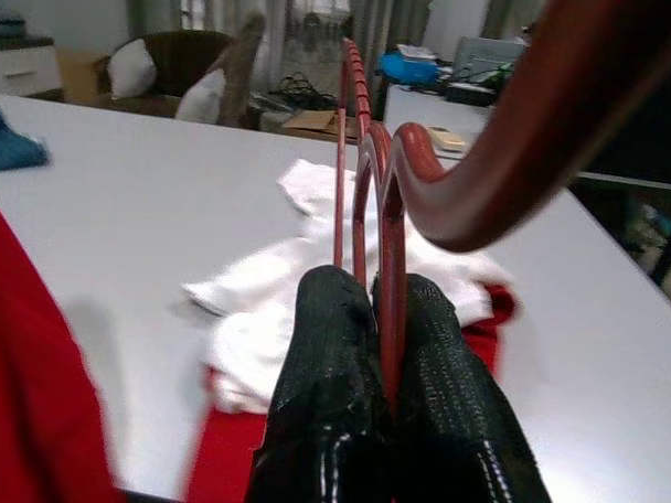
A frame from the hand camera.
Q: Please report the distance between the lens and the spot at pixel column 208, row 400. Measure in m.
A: 0.285
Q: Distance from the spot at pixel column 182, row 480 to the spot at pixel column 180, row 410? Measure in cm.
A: 4.9
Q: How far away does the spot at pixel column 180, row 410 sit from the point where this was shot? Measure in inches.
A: 11.1
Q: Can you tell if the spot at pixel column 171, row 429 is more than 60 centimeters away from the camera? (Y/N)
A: N
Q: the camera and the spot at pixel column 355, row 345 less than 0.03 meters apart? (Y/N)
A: N
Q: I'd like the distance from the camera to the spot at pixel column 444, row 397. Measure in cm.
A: 6.1
